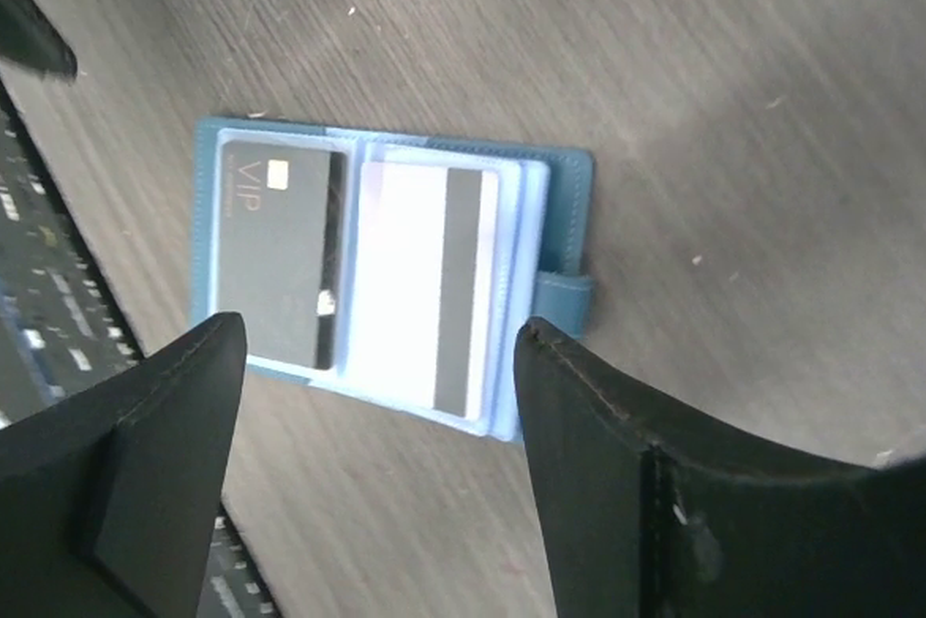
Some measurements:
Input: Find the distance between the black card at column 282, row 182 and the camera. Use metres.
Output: 0.263m
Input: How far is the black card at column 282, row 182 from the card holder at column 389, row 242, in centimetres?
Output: 5.1cm
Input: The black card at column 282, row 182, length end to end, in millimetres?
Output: 85mm
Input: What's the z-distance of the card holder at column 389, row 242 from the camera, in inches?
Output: 9.6in
